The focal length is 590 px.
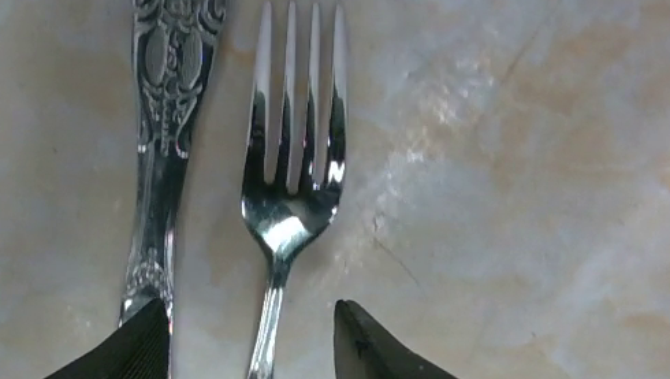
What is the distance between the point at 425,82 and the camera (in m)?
0.144

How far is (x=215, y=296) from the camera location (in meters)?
0.159

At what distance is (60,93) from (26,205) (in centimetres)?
3.1

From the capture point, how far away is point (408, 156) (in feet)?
0.495

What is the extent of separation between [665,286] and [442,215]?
7.3 cm

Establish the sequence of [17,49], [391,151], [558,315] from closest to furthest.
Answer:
[17,49], [391,151], [558,315]

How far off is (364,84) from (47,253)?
0.091 metres

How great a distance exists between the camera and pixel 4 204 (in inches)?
5.44

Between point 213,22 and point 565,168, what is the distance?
95mm

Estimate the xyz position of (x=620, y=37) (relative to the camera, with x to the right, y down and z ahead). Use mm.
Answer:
(64, -34, 147)

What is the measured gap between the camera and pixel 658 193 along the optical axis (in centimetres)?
16.7

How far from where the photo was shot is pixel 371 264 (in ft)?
0.533

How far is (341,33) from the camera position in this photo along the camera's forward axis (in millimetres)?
135

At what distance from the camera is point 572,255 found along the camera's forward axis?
0.562ft

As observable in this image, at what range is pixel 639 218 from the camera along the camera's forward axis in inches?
6.66

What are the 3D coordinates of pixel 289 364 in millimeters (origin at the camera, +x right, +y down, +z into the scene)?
(-14, 52, 173)

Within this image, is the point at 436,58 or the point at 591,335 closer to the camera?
the point at 436,58

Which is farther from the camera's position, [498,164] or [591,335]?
[591,335]

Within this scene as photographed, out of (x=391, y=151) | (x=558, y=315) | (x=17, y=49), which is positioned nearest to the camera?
(x=17, y=49)

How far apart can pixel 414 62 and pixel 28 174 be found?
3.77 inches

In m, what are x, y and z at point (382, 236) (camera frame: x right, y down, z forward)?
(0.012, 0.013, 0.159)

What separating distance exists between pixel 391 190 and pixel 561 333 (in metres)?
0.074

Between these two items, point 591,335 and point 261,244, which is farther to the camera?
point 591,335
